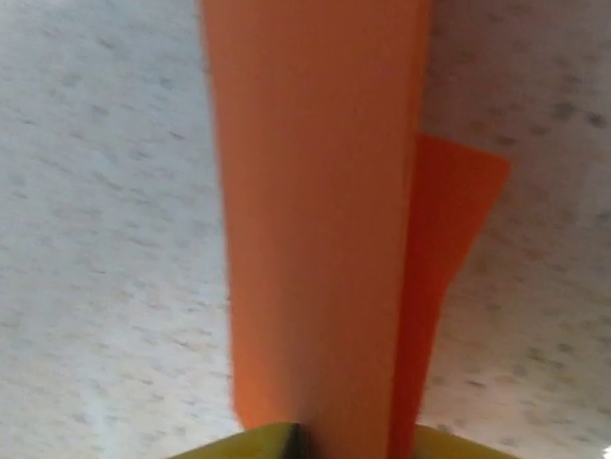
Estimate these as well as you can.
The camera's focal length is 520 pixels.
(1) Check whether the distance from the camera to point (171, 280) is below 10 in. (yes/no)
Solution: Yes
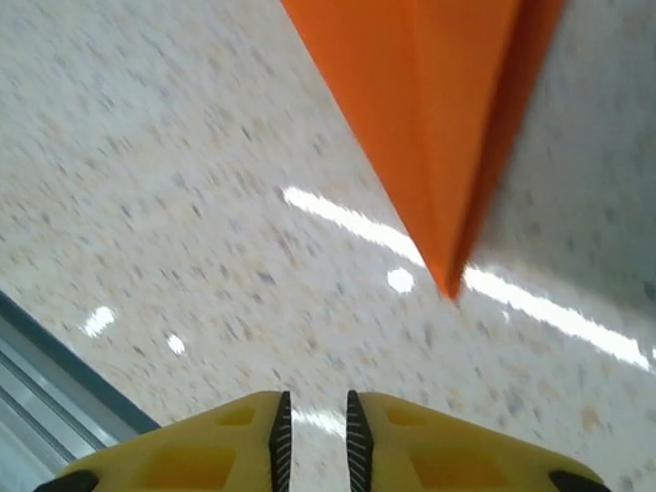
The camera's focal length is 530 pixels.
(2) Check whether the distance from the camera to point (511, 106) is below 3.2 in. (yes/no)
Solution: No
